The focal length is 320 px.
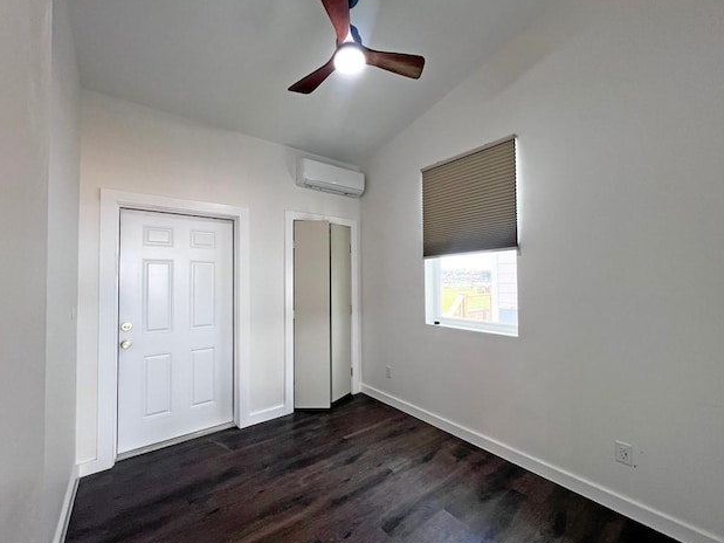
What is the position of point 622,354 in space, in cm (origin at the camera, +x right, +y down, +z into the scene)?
(149, 47, 186)

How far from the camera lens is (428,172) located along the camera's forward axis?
297cm

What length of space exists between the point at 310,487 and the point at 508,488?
1258 millimetres

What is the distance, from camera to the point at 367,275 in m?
3.64

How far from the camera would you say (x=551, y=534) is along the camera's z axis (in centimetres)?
170

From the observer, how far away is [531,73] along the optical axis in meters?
2.24

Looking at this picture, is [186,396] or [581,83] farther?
[186,396]

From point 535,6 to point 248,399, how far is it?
370cm

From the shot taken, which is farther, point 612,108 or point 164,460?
point 164,460

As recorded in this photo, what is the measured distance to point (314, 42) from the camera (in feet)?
6.93

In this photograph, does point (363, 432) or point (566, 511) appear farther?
point (363, 432)

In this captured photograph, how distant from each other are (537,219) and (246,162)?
2.48 meters

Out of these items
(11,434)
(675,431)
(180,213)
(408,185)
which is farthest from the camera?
(408,185)

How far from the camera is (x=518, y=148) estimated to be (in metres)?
2.32

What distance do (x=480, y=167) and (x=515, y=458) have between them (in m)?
2.18

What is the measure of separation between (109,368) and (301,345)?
5.02 ft

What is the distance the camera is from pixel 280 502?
192 cm

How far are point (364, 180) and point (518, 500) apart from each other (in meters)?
3.07

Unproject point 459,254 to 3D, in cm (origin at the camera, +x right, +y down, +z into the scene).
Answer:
(81, -15, 268)

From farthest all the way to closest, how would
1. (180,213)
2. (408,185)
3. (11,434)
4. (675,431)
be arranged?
(408,185)
(180,213)
(675,431)
(11,434)

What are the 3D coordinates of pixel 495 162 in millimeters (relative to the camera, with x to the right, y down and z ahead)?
(1020, -842, 2456)

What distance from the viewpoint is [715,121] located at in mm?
1553

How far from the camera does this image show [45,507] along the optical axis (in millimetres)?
1286
